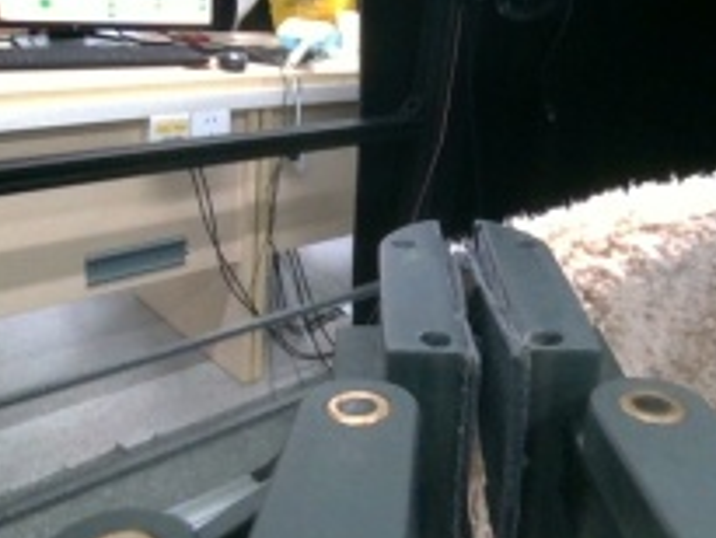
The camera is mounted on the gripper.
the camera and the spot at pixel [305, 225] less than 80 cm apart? no
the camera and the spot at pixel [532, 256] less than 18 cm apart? yes
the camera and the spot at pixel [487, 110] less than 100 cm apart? no
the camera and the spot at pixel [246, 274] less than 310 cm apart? yes
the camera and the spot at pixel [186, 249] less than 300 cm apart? yes
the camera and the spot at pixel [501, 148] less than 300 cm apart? yes
